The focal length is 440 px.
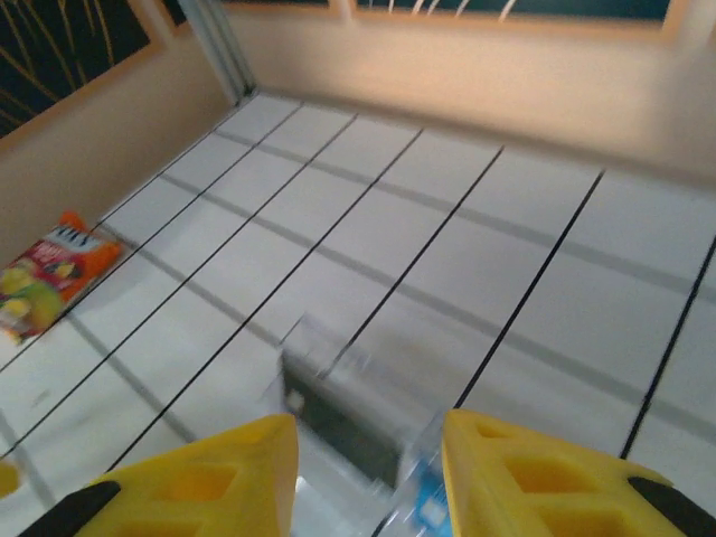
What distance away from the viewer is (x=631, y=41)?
350mm

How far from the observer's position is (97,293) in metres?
0.48

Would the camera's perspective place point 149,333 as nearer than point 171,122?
Yes

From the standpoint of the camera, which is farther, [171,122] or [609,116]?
[171,122]

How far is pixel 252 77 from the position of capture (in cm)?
71.4

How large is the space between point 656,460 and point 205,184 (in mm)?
524

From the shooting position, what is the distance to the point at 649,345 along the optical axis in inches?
11.84

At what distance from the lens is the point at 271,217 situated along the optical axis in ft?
1.58

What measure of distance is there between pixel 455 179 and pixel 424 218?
59 mm

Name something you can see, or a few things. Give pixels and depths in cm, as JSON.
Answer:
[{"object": "dark card", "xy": [348, 420], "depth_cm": 22.8}]

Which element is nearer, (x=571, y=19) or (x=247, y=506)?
(x=247, y=506)

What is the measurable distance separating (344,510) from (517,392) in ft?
0.46

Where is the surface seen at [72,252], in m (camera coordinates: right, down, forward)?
(-0.311, -0.023, 0.476)

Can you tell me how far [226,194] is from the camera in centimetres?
53.0

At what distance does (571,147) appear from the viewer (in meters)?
0.44

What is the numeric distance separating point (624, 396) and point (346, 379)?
0.627 feet

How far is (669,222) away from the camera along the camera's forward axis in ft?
1.17

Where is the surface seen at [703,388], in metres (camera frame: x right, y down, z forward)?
(0.218, 0.073, 0.276)
